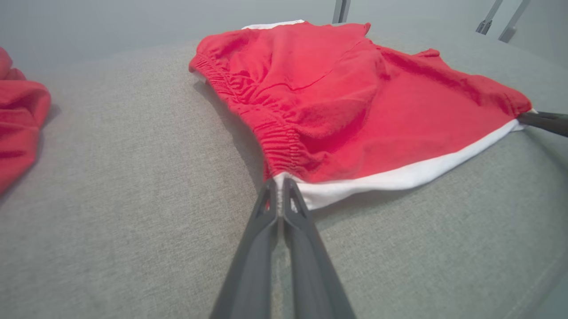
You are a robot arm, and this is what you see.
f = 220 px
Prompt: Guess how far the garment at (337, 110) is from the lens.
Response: 0.155 metres.

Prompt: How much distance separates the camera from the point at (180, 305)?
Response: 0.108 metres.

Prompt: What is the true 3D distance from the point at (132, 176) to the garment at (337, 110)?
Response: 0.149 metres.

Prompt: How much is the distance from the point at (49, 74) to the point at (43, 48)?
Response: 0.377 metres.

